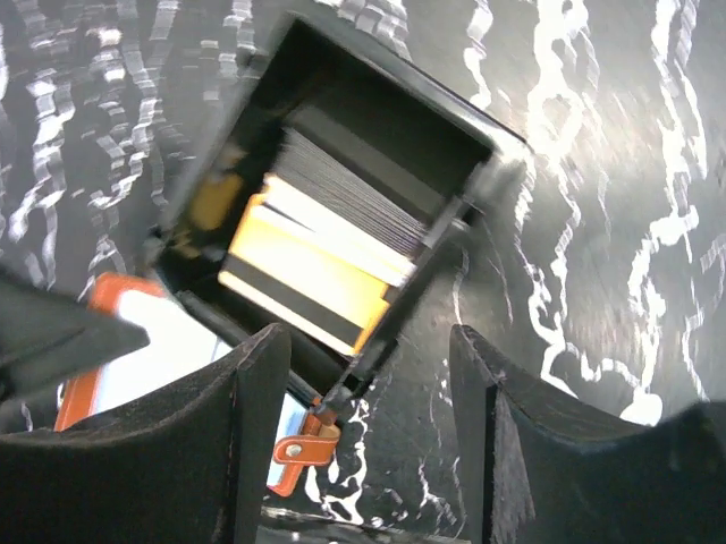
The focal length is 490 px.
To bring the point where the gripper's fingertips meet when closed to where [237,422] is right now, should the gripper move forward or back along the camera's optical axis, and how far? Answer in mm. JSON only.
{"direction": "back", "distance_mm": 52}

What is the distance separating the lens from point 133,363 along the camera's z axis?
0.34 m

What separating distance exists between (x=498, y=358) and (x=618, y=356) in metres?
0.18

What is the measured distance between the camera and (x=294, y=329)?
0.27 metres

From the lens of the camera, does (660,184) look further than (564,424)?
Yes

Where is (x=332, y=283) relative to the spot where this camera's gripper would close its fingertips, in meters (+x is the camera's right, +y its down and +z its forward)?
(-0.017, -0.013, 0.115)

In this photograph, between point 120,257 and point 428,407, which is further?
point 120,257

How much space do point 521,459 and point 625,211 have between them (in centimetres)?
22.0

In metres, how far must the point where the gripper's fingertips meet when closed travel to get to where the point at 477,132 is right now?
0.09

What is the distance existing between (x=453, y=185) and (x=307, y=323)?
0.352 ft

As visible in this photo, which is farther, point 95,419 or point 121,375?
point 121,375

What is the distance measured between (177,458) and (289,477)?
0.869 ft

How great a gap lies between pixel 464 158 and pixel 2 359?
25.0 centimetres

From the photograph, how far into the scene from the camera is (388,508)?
0.31 m

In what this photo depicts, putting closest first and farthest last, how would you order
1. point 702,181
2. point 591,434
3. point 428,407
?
point 591,434
point 702,181
point 428,407

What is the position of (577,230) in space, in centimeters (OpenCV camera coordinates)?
(11.4, -2.2, 25.5)

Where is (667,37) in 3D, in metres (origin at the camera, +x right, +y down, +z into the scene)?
(0.149, -0.115, 0.231)

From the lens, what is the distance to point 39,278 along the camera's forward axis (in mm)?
354

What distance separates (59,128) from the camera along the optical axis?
33.1 cm

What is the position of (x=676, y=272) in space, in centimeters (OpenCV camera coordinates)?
(16.3, 0.0, 24.4)

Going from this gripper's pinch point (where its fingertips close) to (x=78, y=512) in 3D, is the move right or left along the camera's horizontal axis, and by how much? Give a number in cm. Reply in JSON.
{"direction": "left", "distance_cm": 3.2}

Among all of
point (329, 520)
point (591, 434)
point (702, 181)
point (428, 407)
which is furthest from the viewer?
point (329, 520)

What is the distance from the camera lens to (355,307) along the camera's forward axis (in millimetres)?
262

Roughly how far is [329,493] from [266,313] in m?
0.13

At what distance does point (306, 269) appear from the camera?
0.872 feet

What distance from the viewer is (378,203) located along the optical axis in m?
0.24

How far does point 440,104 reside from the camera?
18.8 cm
